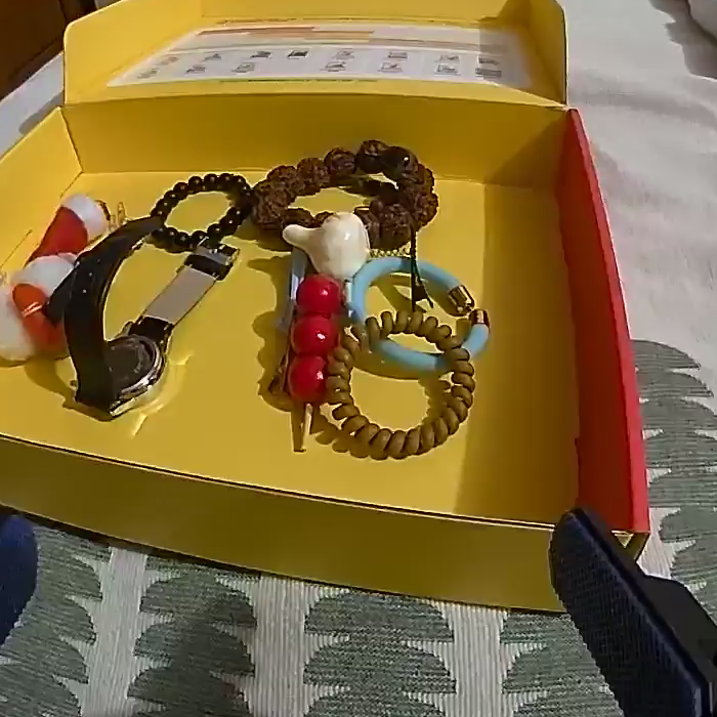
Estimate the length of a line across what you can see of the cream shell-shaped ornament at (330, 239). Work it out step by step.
Actual size ≈ 2.8 cm
Edge pixels: (310, 260), (355, 215)
Apparent size = √((355 − 310)² + (260 − 215)²) = 64 px
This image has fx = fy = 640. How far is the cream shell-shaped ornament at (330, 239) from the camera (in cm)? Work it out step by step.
Depth = focal length × actual size ÷ apparent size = 640 × 2.8 ÷ 64 = 28.0 cm
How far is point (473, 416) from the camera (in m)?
0.24
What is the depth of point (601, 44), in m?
0.47
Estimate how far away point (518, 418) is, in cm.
23.5
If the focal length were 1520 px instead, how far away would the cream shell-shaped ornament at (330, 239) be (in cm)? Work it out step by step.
Depth = focal length × actual size ÷ apparent size = 1520 × 2.8 ÷ 64 = 66.5 cm
